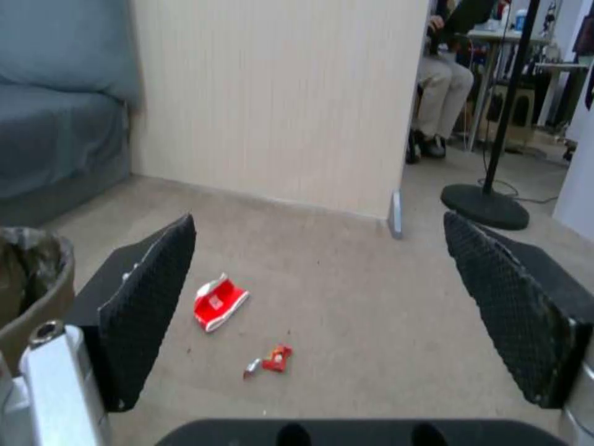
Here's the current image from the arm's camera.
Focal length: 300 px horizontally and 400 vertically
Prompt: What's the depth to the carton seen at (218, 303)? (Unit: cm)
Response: 78 centimeters

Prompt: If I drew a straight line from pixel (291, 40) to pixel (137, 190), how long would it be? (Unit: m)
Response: 0.82 meters

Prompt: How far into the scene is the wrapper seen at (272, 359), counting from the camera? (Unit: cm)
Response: 67 centimeters

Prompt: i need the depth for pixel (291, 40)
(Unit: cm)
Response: 117 centimeters

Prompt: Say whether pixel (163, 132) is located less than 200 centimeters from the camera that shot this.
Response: yes

